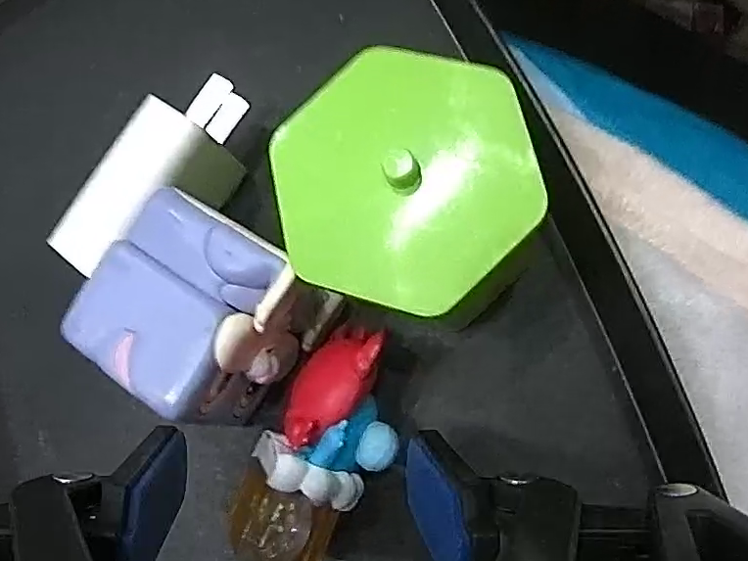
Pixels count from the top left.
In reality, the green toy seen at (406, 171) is 0.054 m wide.
